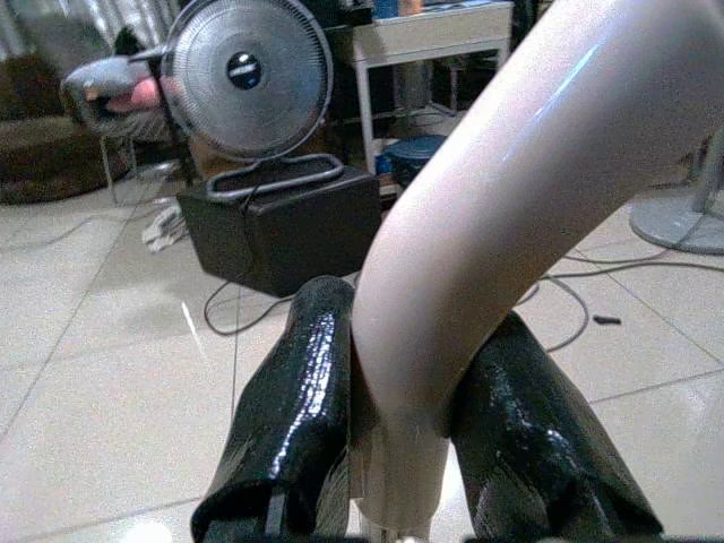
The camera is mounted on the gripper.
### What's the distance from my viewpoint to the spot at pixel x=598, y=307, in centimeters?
115.2 cm

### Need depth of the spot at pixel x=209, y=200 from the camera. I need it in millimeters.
1256 mm

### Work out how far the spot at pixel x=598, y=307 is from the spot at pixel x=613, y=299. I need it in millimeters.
57 mm

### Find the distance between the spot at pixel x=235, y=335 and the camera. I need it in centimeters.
121.2 cm

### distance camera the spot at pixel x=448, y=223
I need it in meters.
0.060 m

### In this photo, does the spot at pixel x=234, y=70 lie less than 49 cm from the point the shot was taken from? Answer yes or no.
no

